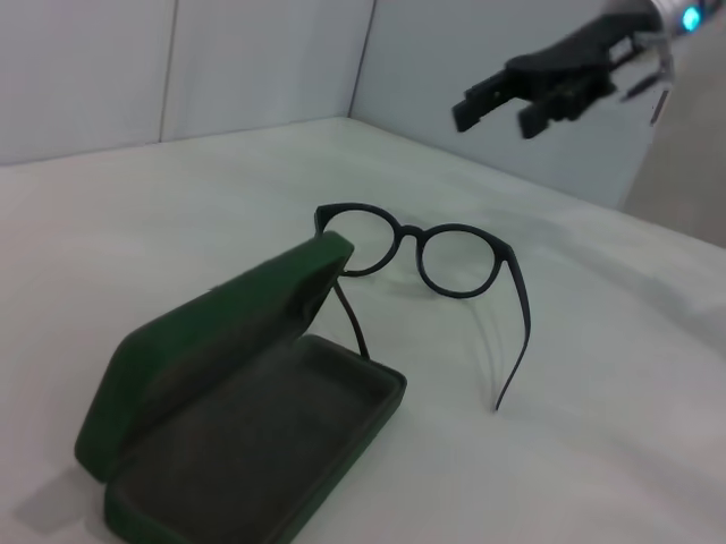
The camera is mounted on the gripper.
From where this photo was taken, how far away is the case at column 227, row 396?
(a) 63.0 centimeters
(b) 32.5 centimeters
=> (b) 32.5 centimeters
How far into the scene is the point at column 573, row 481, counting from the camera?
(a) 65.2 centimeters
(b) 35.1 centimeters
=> (b) 35.1 centimeters
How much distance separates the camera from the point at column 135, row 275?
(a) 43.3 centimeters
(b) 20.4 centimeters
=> (a) 43.3 centimeters
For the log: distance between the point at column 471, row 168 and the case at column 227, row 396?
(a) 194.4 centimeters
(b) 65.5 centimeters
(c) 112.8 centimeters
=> (b) 65.5 centimeters
